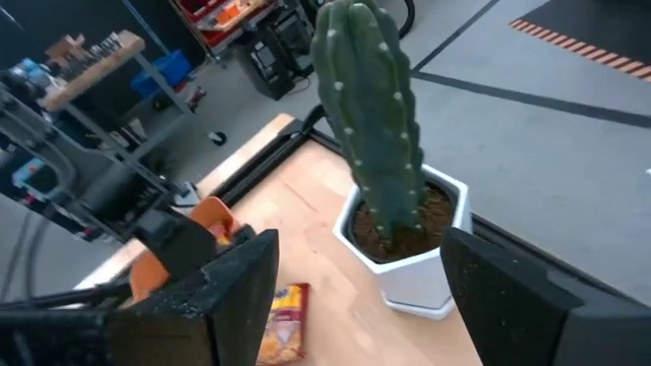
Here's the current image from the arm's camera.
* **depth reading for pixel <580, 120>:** 145 cm.
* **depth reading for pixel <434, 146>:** 174 cm.
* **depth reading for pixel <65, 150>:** 39 cm.
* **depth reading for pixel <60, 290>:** 241 cm.
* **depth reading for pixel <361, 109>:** 22 cm.
